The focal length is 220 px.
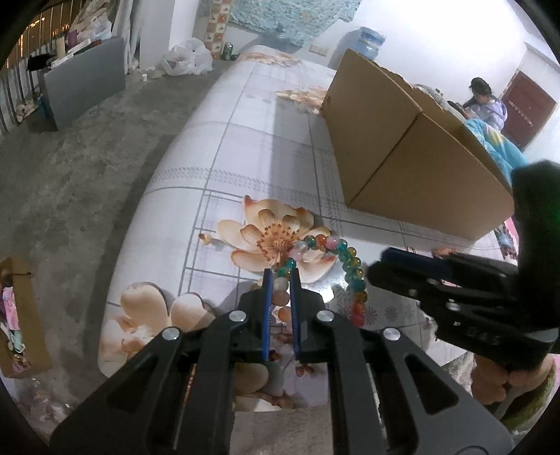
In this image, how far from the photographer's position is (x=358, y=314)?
0.450 ft

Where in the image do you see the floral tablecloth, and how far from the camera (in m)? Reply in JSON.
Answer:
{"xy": [245, 147], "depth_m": 0.204}

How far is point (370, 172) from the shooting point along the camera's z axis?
16.9 cm

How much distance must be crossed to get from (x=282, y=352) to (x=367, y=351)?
0.232 ft

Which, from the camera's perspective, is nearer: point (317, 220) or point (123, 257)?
point (123, 257)

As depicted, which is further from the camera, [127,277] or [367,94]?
[367,94]

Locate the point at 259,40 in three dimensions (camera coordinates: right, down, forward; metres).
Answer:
(-0.206, -1.691, 1.443)

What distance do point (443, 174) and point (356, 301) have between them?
145 millimetres

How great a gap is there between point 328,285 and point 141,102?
136.8 cm

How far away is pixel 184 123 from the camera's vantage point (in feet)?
2.932

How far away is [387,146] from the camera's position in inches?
5.79

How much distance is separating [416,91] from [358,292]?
36.4 centimetres

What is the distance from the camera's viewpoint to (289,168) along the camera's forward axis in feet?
0.678

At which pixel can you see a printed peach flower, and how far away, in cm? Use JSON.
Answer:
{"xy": [273, 237], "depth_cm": 15.8}

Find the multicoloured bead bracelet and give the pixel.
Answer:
(344, 267)

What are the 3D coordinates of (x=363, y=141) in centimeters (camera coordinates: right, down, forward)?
(7.7, -7.8, 18.4)

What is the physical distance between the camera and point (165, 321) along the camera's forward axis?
10.4cm

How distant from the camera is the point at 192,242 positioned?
0.447 ft

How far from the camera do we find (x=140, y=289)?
10.9 centimetres

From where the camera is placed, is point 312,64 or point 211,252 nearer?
point 211,252

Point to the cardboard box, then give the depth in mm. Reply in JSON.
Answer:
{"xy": [419, 168], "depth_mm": 156}
